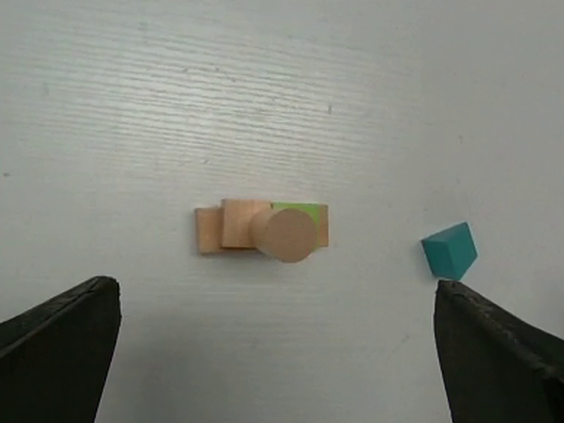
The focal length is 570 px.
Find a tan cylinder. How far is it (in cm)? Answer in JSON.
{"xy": [284, 233], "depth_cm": 25.1}
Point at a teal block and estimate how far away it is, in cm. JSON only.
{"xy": [448, 250], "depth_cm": 34.3}
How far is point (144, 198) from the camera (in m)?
0.333
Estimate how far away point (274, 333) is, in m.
0.353
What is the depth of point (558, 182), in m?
0.392
